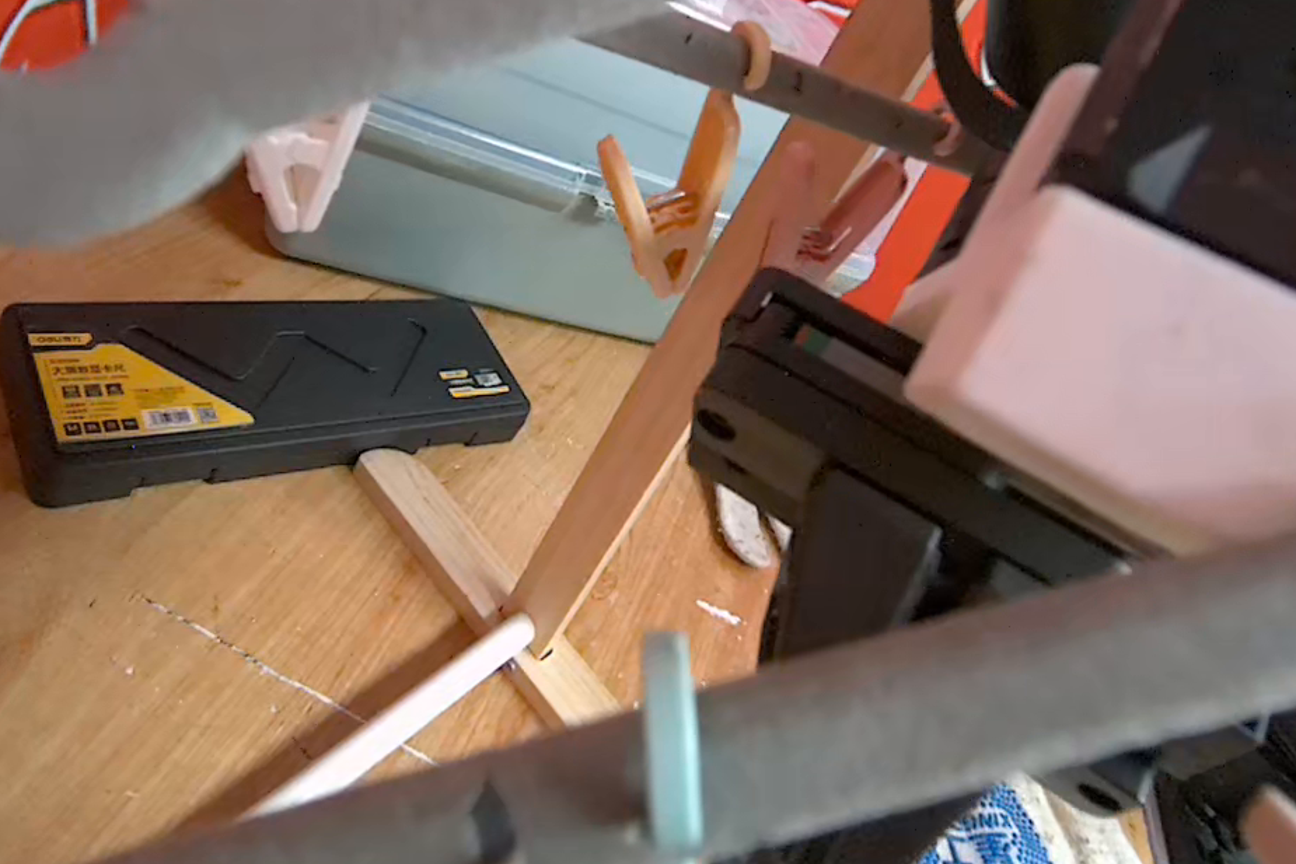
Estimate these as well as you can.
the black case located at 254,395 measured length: 0.247 m.
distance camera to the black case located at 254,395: 0.435 m.
